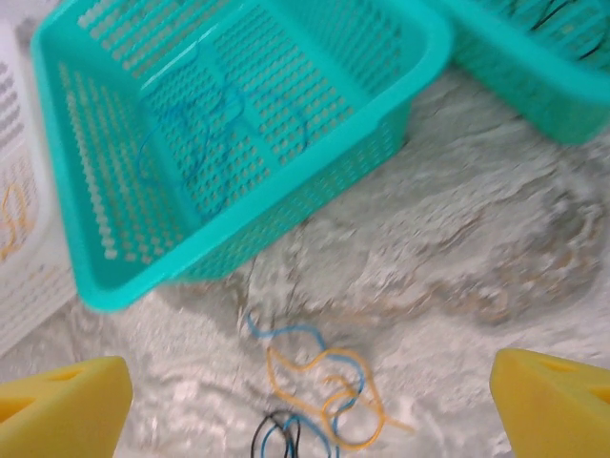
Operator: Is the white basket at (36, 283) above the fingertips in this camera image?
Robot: yes
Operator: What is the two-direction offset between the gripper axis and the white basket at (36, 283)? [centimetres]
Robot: 22.3 to the left, 9.8 down
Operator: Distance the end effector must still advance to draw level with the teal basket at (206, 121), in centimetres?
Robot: 32.5
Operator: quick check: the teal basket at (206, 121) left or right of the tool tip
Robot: left
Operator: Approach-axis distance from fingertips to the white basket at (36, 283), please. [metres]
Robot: 0.187
